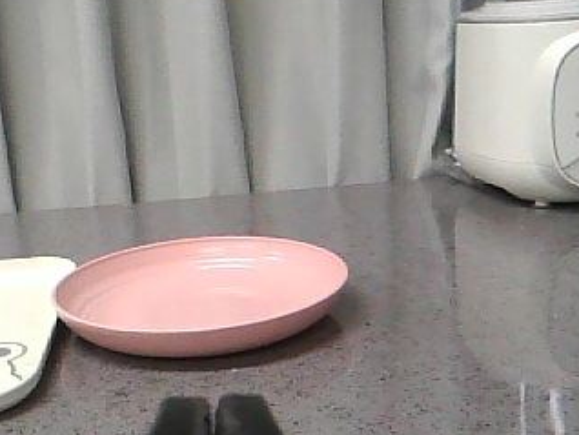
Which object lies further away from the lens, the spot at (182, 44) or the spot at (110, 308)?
The spot at (182, 44).
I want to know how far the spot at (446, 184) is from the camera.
Estimated at 37.7 inches.
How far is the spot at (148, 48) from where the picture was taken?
Maybe 37.5 inches.
